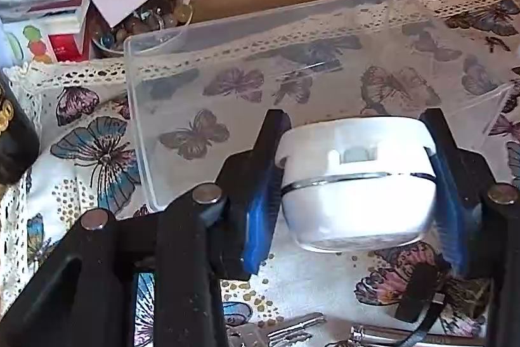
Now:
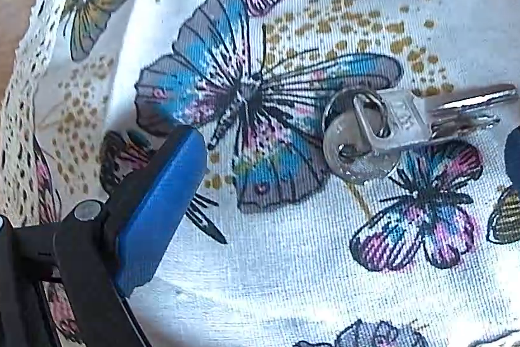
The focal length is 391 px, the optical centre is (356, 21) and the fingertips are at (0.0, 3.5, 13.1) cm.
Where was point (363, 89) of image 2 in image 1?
[230, 324]
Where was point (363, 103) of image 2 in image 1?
[230, 334]
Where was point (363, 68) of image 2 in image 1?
[228, 311]
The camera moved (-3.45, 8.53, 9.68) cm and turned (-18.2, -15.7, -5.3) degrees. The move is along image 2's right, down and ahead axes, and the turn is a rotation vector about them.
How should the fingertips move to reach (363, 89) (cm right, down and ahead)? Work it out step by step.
In image 1: (230, 324)
Lens distortion: too large to triangulate
Depth by eye ≈ 13.6 cm
Right of the camera = (x − centre x) × depth / focal length = (363 − 356) × 13.6 / 391 = 0.2 cm
Down from the camera = (y − centre y) × depth / focal length = (89 − 21) × 13.6 / 391 = 2.4 cm
Offset = (right, down, depth) − fingertips = (0.2, 2.4, 13.6) − (0.0, 3.5, 13.1) = (0.2, -1.1, 0.5) cm
If I closed now, would that point be between the fingertips? maybe
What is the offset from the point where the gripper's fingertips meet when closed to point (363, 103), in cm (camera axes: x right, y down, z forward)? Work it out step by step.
In image 1: (230, 334)
Lens distortion: too large to triangulate
Depth by eye ≈ 12.4 cm
Right of the camera = (x − centre x) × depth / focal length = (363 − 356) × 12.4 / 391 = 0.2 cm
Down from the camera = (y − centre y) × depth / focal length = (103 − 21) × 12.4 / 391 = 2.6 cm
Offset = (right, down, depth) − fingertips = (0.2, 2.6, 12.4) − (0.0, 3.5, 13.1) = (0.2, -0.9, -0.7) cm
If I closed now, would that point be between the fingertips? yes
